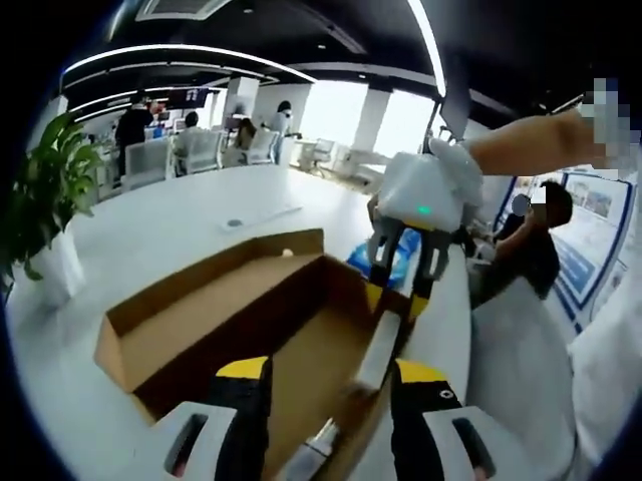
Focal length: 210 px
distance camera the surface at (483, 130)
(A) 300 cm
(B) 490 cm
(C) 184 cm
A
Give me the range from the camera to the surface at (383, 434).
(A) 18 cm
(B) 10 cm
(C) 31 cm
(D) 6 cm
A
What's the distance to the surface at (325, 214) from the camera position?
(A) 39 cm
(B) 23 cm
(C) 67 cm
C
